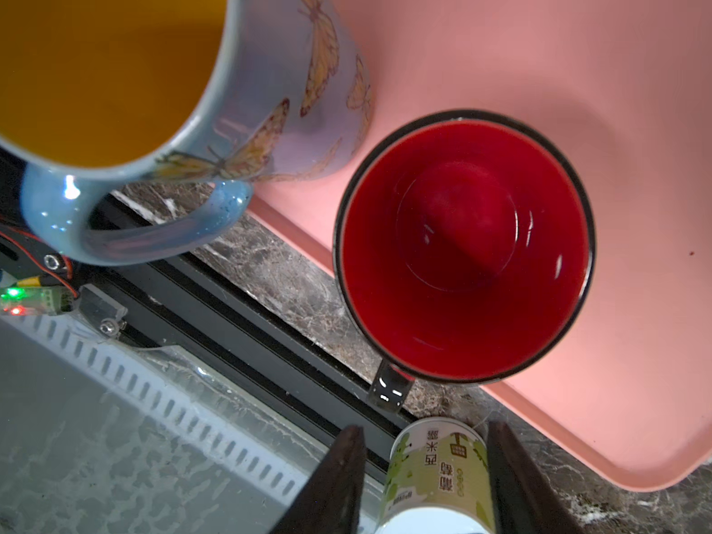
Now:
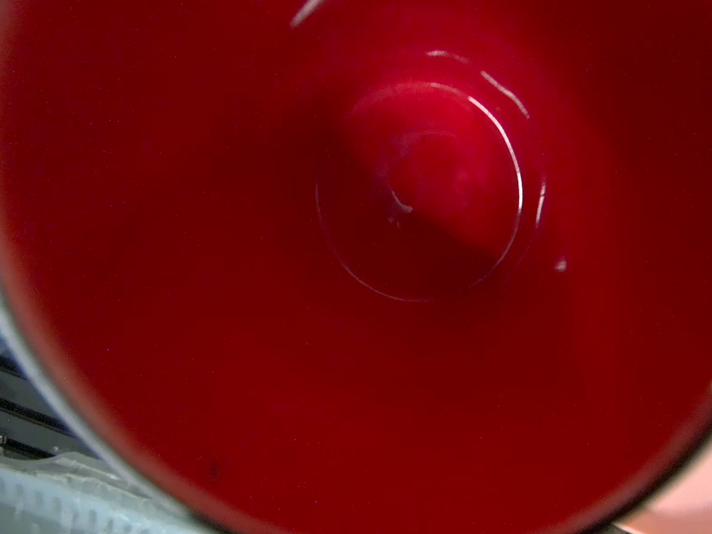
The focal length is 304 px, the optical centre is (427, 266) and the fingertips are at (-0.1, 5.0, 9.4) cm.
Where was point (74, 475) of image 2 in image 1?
[174, 363]
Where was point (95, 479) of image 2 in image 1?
[189, 369]
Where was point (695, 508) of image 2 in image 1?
[648, 466]
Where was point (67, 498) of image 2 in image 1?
[156, 383]
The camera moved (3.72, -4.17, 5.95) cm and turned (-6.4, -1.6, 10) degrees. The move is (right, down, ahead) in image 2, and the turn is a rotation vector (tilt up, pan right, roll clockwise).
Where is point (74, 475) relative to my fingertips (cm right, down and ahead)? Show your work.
Match in image 1: (174, 363)
Lens distortion: small
Without the rotation = (174, 363) rotated by (6.4, 1.6, -10) degrees = (213, 364)
Parallax in x = 213 - 74 = 139 px
Pixels from centre = 213 - 427 = -214 px
Depth = (focal length * move right - pixels from centre * move ahead) / parallax = (304 * 3.72 - (-214) * 5.95) / 139 = (1130.88 - (-1273.3)) / 139 = 2404.18 / 139 = 17.3 cm
Right of the camera ~ -20.2 cm
Down from the camera ~ 11.1 cm
Offset = (right, down, depth) - fingertips = (-20.2, 11.1, 17.3) - (-0.1, 5.0, 9.4) = (-20.1, 6.1, 7.9) cm
Would the fingertips close on that exact spot? no
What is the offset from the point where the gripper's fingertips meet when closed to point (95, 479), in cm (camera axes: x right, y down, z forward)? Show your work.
Match in image 1: (189, 369)
Lens distortion: small
Without the rotation = (189, 369) rotated by (6.4, 1.6, -10) degrees = (228, 367)
Parallax in x = 228 - 95 = 133 px
Pixels from centre = 228 - 427 = -199 px
Depth = (focal length * move right - pixels from centre * move ahead) / parallax = (304 * 3.72 - (-199) * 5.95) / 133 = (1130.88 - (-1184.05)) / 133 = 2314.93 / 133 = 17.4 cm
Right of the camera ~ -19.1 cm
Down from the camera ~ 11.4 cm
Offset = (right, down, depth) - fingertips = (-19.1, 11.4, 17.4) - (-0.1, 5.0, 9.4) = (-19.0, 6.4, 8.0) cm
Would the fingertips close on that exact spot? no
